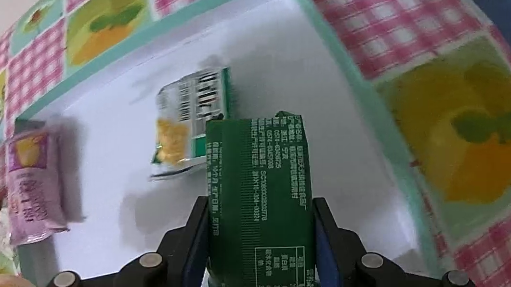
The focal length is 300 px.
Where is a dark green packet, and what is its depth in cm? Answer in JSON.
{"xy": [262, 202], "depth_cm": 10.4}
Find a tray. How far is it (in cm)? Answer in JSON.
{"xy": [348, 173], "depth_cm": 16.6}
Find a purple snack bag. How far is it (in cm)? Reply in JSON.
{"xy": [33, 187], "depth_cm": 18.3}
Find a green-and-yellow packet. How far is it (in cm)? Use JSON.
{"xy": [194, 120], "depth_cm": 17.2}
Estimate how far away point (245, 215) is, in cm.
10.3
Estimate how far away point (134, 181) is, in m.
0.20
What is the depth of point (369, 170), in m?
0.16
